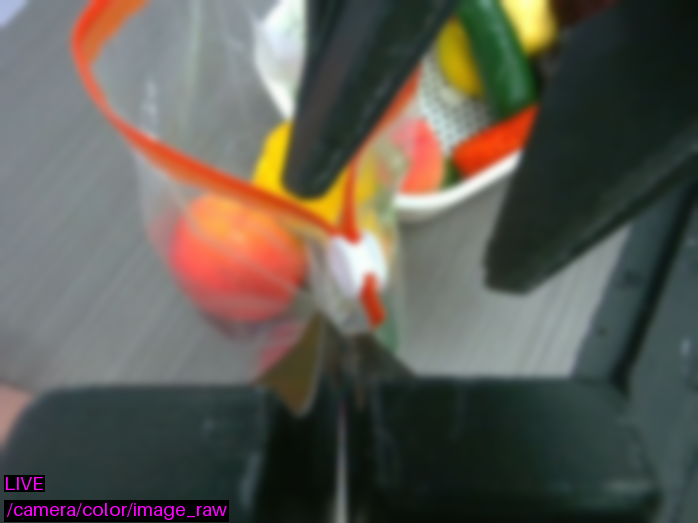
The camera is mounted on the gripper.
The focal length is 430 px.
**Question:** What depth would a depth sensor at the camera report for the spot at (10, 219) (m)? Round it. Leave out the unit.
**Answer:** 0.41

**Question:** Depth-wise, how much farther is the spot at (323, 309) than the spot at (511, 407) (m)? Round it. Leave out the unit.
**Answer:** 0.10

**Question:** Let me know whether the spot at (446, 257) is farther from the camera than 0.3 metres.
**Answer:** Yes

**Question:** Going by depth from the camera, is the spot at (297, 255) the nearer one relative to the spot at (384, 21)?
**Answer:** No

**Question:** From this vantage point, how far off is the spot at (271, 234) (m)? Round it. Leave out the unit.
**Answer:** 0.20

